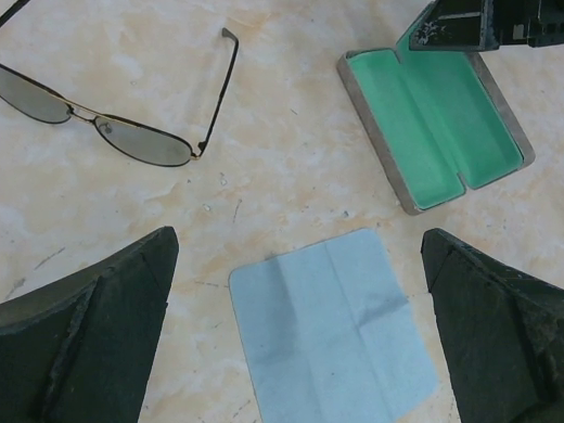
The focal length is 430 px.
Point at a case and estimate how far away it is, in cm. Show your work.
Location: (438, 124)
Edge pixels: (398, 41), (472, 189)
Size in the image = √((472 - 398)² + (189 - 41)²) = 165 px
Real size ≈ 15.4 cm
Depth = focal length × real size / size in the image = 430 × 15.4 / 165 = 40.1 cm
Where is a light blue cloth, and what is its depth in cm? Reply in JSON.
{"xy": [330, 331], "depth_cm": 30.2}
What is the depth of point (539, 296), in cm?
8.5
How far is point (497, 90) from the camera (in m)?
0.342
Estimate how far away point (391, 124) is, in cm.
37.7
